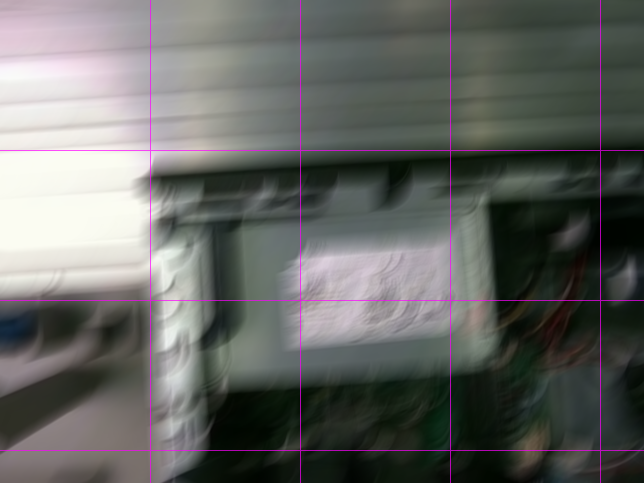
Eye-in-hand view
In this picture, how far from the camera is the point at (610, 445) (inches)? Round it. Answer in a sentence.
The point at (610, 445) sits about 15 inches away.
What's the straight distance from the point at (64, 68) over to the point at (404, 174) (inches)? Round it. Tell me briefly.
Approximately 13 inches.
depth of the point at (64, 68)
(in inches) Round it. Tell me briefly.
Approximately 15 inches.
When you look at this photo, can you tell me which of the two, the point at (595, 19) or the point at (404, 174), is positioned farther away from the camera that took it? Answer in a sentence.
The point at (595, 19) is further away.
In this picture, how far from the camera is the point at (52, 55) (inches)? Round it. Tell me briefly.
About 15 inches.
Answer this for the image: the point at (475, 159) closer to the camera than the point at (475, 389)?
Yes
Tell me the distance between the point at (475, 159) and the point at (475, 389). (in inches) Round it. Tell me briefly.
approx 8 inches
